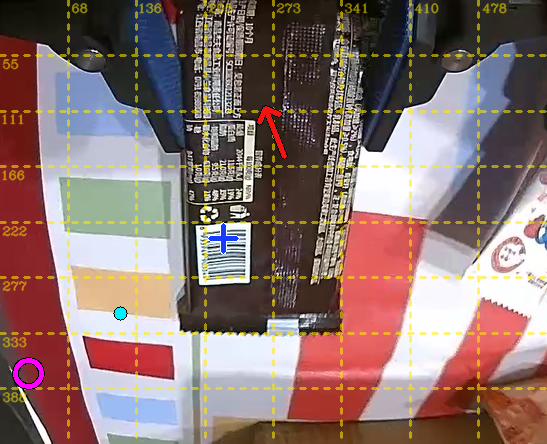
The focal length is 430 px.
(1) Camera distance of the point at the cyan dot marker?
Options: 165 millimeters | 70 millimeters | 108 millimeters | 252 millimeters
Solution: 165 millimeters
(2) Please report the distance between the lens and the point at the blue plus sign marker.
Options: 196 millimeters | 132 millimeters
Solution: 132 millimeters
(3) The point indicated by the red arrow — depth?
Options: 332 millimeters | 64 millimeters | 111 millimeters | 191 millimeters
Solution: 111 millimeters
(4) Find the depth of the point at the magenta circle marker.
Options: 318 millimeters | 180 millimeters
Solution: 180 millimeters
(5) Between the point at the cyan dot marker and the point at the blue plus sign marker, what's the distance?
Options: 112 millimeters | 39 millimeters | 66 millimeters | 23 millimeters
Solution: 66 millimeters
